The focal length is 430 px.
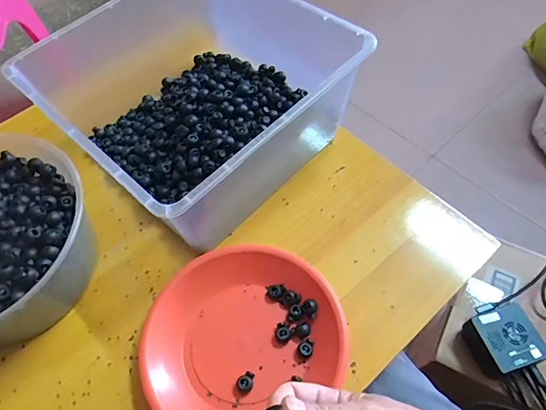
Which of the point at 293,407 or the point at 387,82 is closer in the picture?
the point at 293,407

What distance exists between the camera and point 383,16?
1.873 metres

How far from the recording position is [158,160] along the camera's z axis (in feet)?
1.708

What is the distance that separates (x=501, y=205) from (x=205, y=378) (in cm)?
87.9

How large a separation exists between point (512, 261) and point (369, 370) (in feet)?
1.163

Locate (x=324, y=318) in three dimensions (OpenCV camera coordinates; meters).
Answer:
(0.051, 0.113, 0.426)

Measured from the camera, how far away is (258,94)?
21.49 inches

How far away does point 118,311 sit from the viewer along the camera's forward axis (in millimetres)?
459

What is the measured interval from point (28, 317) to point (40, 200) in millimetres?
126

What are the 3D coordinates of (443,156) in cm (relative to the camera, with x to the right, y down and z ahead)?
(43.9, -12.6, 110.2)

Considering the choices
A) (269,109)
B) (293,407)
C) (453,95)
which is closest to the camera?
(293,407)

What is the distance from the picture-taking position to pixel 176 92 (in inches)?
23.13

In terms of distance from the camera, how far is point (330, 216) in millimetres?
506

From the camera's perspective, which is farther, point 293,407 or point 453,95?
point 453,95

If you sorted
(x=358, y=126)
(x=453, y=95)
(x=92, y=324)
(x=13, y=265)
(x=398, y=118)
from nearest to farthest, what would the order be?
(x=13, y=265) → (x=92, y=324) → (x=358, y=126) → (x=453, y=95) → (x=398, y=118)

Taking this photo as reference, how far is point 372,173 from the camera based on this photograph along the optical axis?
53.3 cm

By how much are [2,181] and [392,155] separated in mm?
966

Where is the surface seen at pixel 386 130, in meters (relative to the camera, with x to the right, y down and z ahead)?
(0.309, -0.203, 1.159)

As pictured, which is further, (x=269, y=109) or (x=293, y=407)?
(x=269, y=109)

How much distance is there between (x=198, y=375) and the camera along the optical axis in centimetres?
41.9

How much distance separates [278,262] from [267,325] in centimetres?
6.5

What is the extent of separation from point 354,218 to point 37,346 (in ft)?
1.216

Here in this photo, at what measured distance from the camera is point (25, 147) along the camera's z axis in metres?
0.475
